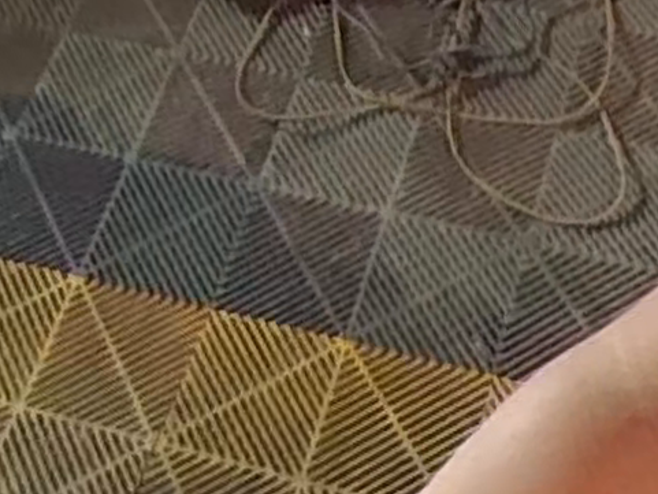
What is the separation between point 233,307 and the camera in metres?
1.483

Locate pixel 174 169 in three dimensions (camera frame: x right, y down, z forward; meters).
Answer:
(-0.222, -0.113, 1.604)

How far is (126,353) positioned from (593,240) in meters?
0.641

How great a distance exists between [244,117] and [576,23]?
1.692 feet

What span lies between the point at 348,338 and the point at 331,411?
0.099 meters

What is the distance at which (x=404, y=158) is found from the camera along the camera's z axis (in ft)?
5.087

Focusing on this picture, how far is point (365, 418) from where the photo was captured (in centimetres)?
139.3

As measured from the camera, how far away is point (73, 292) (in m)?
1.542

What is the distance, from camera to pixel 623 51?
158.2 centimetres

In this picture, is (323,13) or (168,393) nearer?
(168,393)

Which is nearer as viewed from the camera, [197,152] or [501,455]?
[501,455]

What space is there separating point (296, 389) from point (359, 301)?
0.471 feet

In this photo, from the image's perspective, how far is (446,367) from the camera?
1.408 metres

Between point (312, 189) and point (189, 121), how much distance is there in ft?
0.754

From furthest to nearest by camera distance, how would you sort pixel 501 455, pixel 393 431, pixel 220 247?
1. pixel 220 247
2. pixel 393 431
3. pixel 501 455

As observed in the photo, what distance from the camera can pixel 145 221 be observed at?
1.571 meters

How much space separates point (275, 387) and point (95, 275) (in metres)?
0.314

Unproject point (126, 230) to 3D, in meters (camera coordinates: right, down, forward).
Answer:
(-0.284, -0.023, 1.568)

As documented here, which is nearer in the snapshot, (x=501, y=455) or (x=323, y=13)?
(x=501, y=455)

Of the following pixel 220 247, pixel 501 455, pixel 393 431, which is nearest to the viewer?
pixel 501 455

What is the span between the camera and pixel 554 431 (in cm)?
30.9

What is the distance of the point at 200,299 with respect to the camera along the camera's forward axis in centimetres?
149.7

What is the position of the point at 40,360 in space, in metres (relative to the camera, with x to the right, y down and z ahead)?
(-0.384, 0.152, 1.492)
